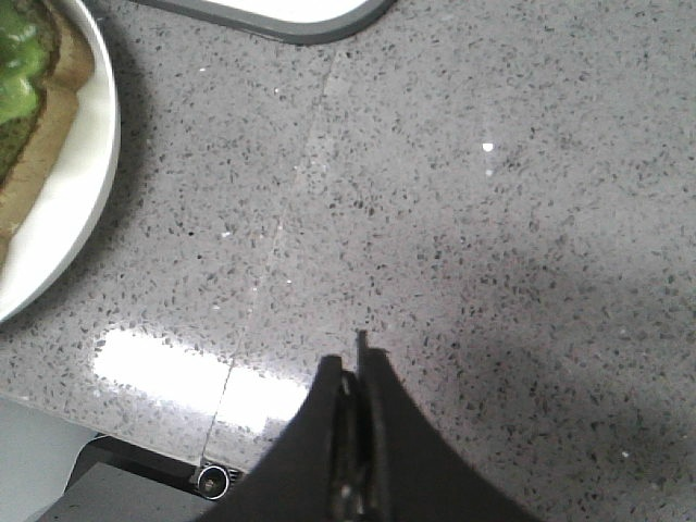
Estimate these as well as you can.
Operator: How far off is point (642, 95) from the plate at (76, 185)? Give it in centimeters.
Robot: 23.2
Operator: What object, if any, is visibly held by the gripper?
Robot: No object is visibly held.
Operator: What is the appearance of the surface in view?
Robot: It is a grey, stone-like surface with dark speckles.
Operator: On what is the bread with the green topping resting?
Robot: On a white plate.
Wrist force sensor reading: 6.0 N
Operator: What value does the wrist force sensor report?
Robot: 6.0 N
